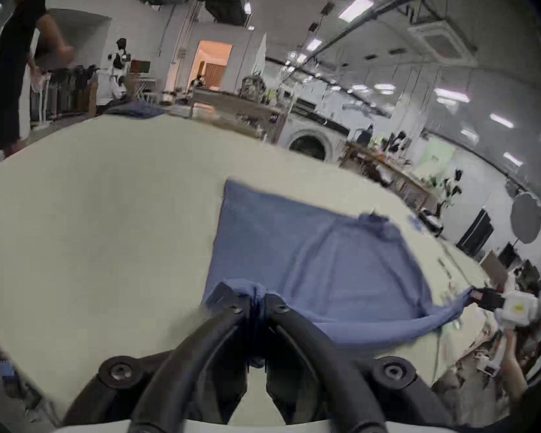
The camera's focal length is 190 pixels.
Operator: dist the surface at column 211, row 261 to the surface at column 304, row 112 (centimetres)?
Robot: 151.5cm
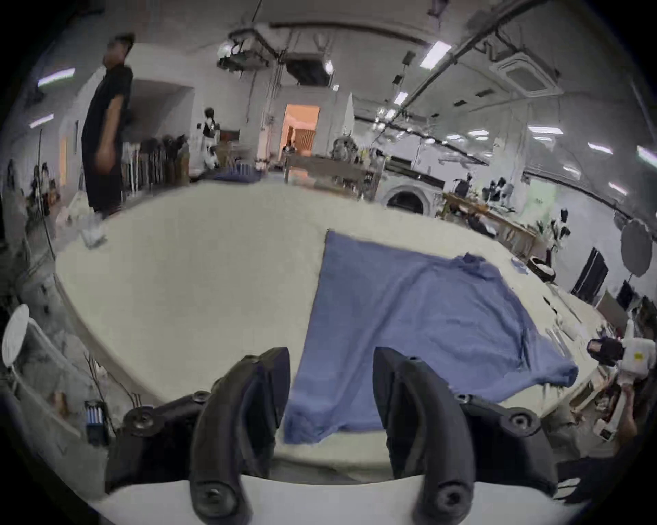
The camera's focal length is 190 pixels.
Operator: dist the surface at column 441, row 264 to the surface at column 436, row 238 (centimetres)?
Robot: 30.2cm
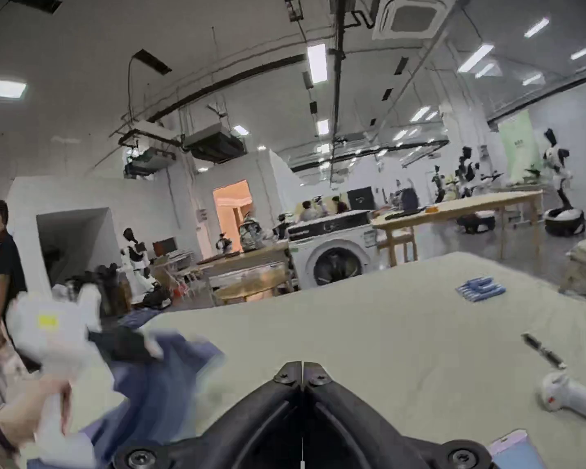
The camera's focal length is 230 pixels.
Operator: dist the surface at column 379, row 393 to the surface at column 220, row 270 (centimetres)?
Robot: 164.8cm
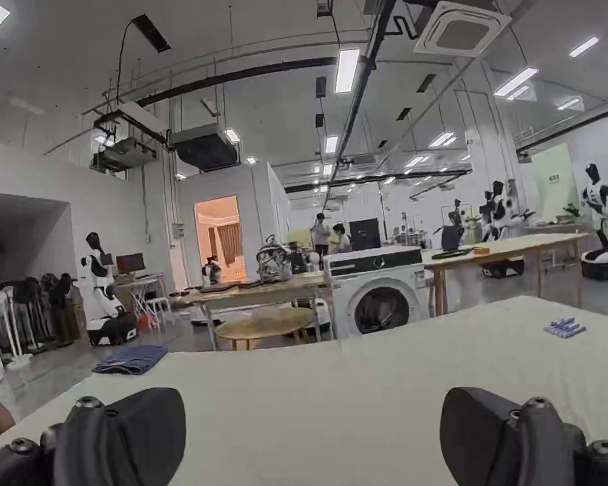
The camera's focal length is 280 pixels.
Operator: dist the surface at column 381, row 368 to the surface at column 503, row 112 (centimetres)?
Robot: 799.1cm
